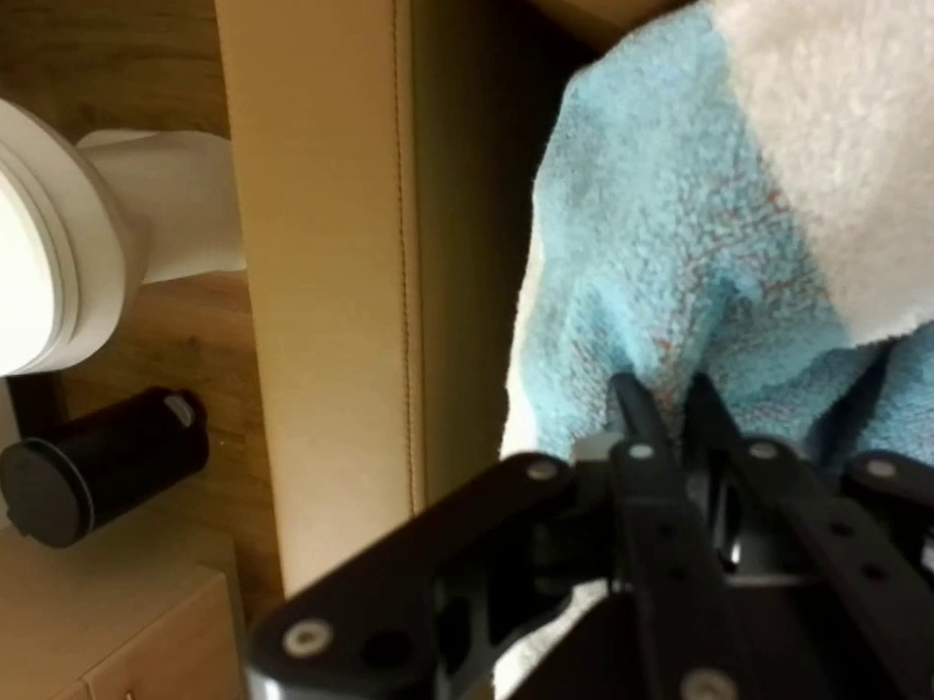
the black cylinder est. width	189 mm
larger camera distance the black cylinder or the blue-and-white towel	the black cylinder
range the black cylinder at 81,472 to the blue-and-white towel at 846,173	1377 mm
